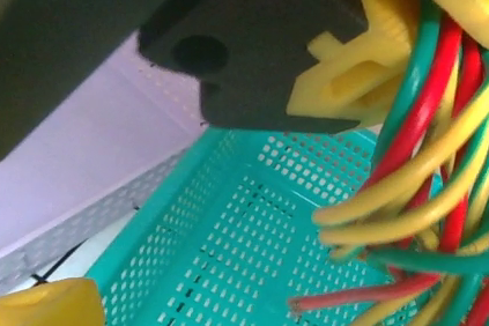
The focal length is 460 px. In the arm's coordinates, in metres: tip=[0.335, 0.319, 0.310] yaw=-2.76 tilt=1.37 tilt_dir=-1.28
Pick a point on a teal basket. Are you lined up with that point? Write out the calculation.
Teal basket: at (198, 278)
Spot straight below the gripper: (311, 300)
Offset right in the image ≈ 0.026 m (measured in the arm's xy plane; from this camera angle, the point appears left of the landing spot)
Offset up in the image ≈ 0.183 m
Image right, in the arm's axes = (cos(yaw), sin(yaw)) = (cos(-2.76), sin(-2.76)) = (-0.928, -0.372)
Image up, in the arm's axes = (-sin(yaw), cos(yaw)) = (0.372, -0.928)
Move = offset right * image right + offset up * image up = 0.026 * (-0.928, -0.372) + 0.183 * (0.372, -0.928) = (0.044, -0.179) m
New position = tip + move = (0.335, 0.319) + (0.044, -0.179) = (0.379, 0.140) m
Length of the move = sqrt(0.044^2 + (-0.179)^2) = 0.184 m
Lined up (within 0.02 m)? 0.184 >= 0.02, so no
